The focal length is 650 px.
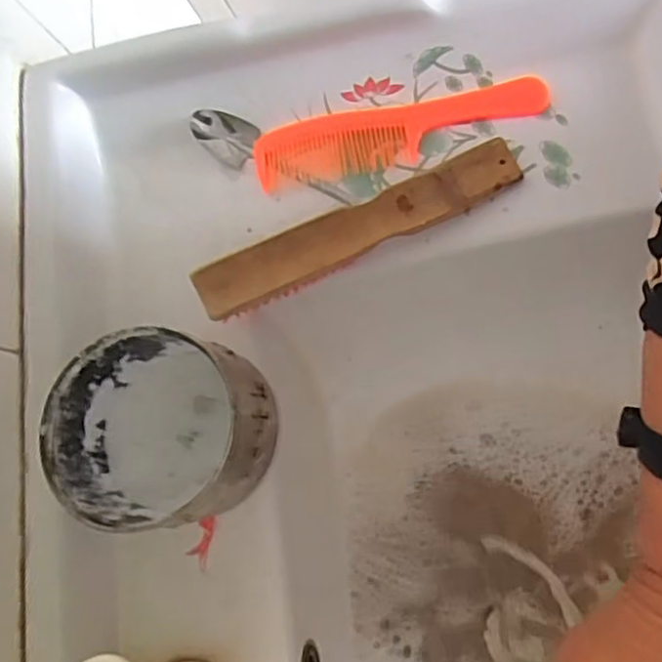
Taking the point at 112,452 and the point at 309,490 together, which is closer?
the point at 112,452

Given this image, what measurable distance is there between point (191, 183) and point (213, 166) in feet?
0.06

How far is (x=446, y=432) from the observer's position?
489mm

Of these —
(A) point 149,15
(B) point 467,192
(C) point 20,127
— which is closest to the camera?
(B) point 467,192

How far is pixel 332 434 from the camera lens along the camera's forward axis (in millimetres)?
515

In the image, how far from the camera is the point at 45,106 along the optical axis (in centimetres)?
44.8

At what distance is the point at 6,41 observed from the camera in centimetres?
45.0

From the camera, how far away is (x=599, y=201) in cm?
39.0

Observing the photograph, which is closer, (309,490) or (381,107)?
(381,107)

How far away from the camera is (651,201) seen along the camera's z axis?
1.248 feet

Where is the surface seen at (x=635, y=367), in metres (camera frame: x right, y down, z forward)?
(0.227, 0.028, 0.462)

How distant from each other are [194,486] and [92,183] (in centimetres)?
20.9

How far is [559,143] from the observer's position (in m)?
0.40

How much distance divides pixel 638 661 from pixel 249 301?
0.885ft

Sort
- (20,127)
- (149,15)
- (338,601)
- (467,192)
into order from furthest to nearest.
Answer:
(149,15)
(338,601)
(20,127)
(467,192)

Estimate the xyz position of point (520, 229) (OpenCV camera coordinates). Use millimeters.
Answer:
(121, -64, 400)

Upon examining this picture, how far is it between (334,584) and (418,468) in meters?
0.10

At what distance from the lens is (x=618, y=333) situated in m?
0.46

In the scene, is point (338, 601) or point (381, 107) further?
point (338, 601)

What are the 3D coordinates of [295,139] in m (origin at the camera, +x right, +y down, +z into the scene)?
(-0.022, -0.130, 0.443)

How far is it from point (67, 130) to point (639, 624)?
1.438 ft

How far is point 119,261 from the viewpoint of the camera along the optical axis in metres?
0.45

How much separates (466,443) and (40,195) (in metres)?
0.33
